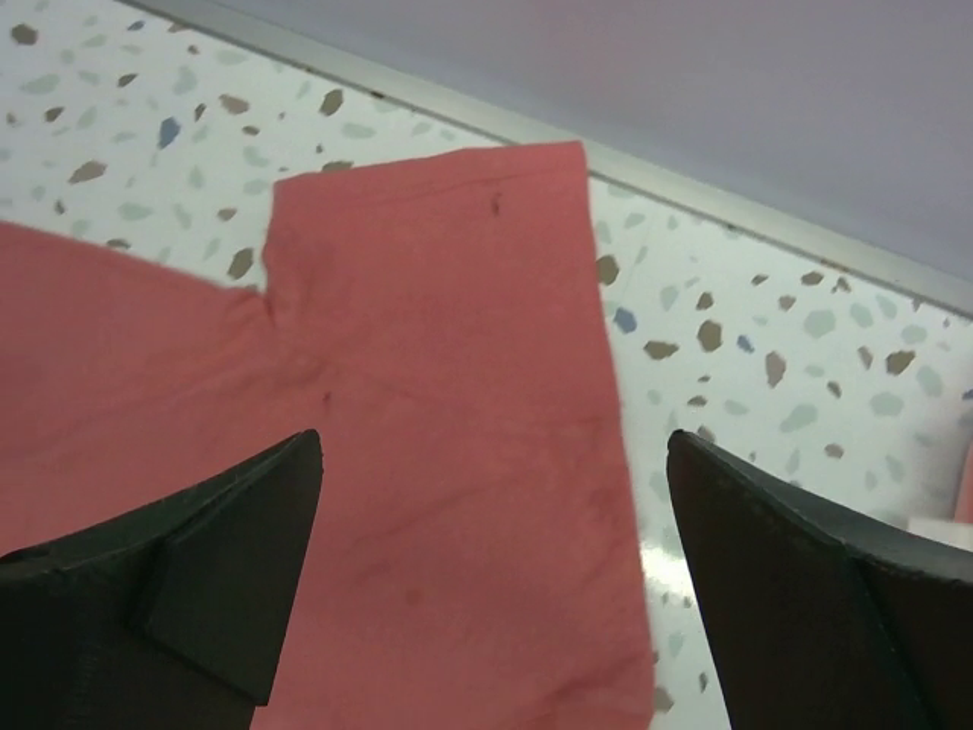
**You're trying to reach the cloth at pixel <427, 330>. Move left or right?**
Left.

**how far forward along the gripper's pointing direction is the cloth at pixel <427, 330> relative to the finger tips**
Approximately 6.1in.

